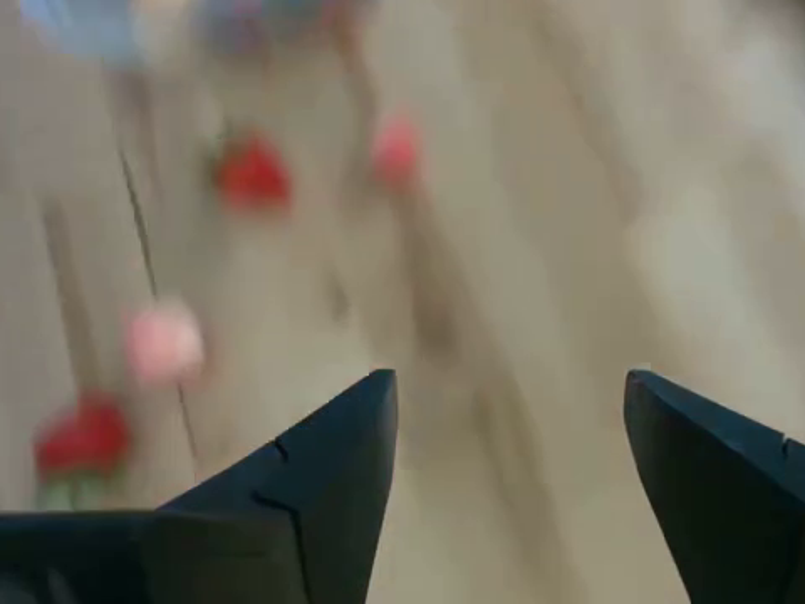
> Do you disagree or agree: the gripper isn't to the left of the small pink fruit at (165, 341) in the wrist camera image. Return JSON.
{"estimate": "agree"}
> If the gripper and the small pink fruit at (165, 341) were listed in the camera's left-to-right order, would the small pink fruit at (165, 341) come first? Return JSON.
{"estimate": "yes"}
